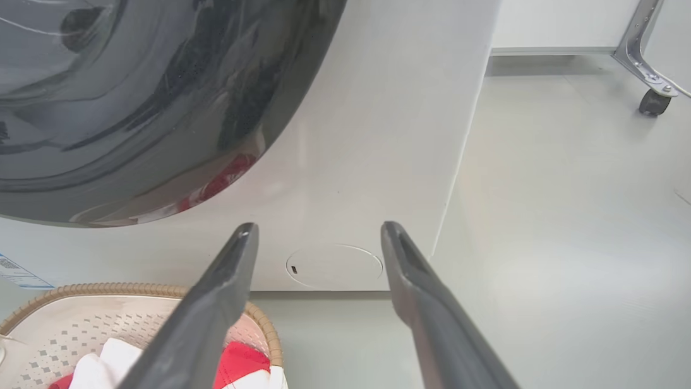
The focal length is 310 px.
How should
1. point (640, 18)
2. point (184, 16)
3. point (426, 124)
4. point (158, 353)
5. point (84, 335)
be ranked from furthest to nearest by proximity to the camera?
point (640, 18)
point (84, 335)
point (426, 124)
point (184, 16)
point (158, 353)

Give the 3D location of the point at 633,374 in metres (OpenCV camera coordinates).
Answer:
(0.316, 0.196, 0.321)

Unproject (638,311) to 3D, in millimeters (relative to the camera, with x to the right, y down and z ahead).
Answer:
(361, 143, 371)

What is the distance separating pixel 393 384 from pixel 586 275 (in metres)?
0.298

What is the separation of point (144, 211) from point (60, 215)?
0.230 feet

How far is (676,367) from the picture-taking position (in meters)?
0.321

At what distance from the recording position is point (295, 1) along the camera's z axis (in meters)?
0.143

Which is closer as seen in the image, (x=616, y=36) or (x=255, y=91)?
(x=255, y=91)

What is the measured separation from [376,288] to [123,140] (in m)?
0.296

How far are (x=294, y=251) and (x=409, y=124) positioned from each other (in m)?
0.178

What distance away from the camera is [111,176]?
0.210 metres

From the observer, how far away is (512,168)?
0.572 meters

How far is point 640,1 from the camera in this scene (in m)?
0.676

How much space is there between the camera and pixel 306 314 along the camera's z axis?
40.0 centimetres

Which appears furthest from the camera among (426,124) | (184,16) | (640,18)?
(640,18)

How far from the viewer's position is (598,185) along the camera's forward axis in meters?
0.527

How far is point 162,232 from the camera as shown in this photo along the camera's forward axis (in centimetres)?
30.2

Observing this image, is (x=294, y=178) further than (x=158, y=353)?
Yes

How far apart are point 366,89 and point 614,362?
40.6 centimetres

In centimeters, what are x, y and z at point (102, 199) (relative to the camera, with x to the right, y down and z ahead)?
(-18.0, 0.3, 22.0)

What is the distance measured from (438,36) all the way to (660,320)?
44.6cm

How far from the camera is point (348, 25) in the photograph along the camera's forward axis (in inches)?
6.78

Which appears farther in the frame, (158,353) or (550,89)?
(550,89)
